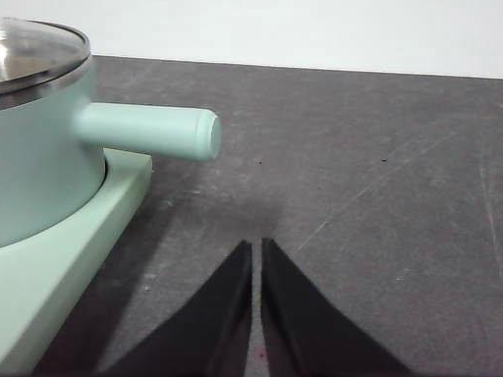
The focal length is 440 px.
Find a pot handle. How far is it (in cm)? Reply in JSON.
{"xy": [153, 130], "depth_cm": 25.3}
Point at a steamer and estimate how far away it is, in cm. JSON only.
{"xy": [12, 161], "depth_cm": 23.4}
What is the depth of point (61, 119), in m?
0.250
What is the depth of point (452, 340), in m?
0.267
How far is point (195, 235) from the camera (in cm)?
34.8
